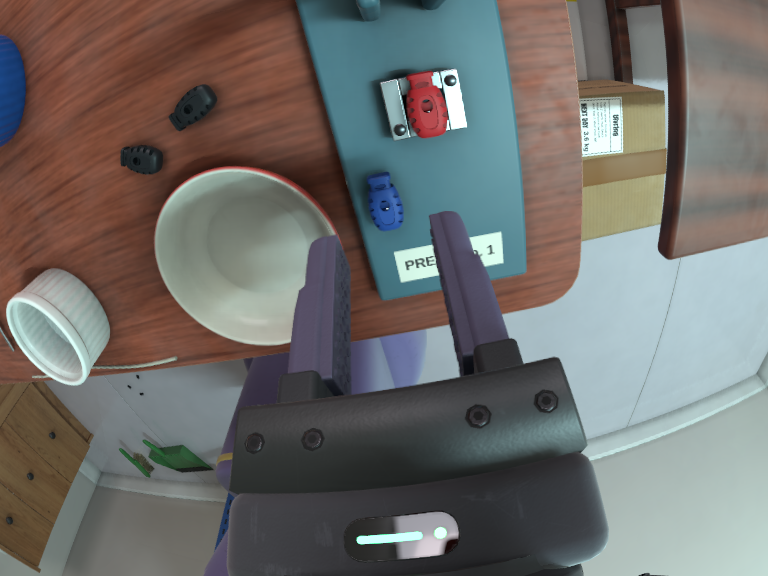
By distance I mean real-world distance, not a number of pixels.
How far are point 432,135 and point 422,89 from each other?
0.80 inches

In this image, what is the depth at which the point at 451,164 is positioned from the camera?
175 millimetres

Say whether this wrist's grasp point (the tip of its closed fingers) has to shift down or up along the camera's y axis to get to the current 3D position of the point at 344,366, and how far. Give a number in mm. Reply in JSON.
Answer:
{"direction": "down", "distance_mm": 37}

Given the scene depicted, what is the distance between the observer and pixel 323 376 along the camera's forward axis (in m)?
0.089

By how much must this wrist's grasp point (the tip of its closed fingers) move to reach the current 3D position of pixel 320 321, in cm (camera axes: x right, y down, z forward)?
(-1.8, 2.5, -3.0)

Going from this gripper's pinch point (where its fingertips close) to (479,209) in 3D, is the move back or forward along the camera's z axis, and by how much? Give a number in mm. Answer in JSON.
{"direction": "forward", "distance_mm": 59}

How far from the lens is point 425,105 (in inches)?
5.62

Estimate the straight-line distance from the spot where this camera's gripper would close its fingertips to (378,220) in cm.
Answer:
5.4

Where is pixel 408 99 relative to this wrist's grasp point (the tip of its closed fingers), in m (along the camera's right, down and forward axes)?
(0.009, -0.063, 0.013)

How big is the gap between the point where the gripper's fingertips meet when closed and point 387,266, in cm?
7.8

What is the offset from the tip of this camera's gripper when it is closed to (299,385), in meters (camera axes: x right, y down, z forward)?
(-0.021, 0.039, -0.045)

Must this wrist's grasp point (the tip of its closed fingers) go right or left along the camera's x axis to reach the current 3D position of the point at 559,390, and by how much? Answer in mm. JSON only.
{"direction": "right", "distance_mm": 31}

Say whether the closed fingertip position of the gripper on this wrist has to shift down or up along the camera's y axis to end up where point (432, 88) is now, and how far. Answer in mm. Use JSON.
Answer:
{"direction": "up", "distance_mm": 66}

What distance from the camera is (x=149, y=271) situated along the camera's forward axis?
0.222 metres

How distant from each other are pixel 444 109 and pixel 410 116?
0.048 ft

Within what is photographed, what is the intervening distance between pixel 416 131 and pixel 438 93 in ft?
0.063

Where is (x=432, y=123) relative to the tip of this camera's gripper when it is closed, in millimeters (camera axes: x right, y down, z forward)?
(19, -53, 16)

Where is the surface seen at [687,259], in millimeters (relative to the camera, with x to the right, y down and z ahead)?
(899, -84, 850)

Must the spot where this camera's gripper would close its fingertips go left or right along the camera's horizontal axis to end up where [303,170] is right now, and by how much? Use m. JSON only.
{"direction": "left", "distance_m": 0.044}

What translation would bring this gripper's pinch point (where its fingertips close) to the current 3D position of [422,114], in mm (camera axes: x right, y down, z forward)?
(15, -56, 14)
